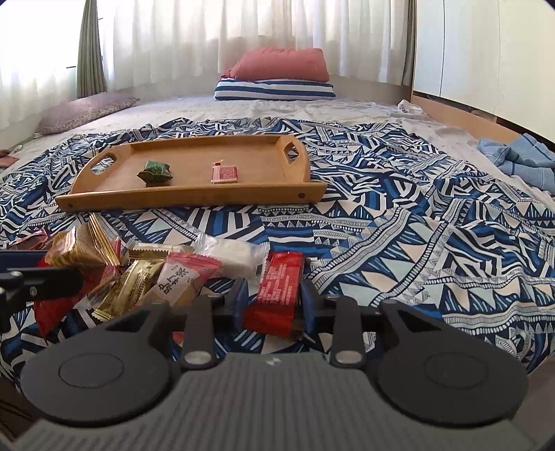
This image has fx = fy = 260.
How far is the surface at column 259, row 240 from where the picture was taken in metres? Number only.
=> 0.25
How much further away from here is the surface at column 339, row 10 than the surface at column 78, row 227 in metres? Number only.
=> 1.09
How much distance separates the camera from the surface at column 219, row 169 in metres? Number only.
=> 0.37
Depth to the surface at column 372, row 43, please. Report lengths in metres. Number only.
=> 1.35
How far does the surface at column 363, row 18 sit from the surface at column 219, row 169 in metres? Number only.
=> 1.69
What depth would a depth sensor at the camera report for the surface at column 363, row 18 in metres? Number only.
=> 1.26
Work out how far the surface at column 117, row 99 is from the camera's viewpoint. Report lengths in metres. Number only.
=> 1.35
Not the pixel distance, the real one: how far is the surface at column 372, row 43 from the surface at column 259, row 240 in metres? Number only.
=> 1.77
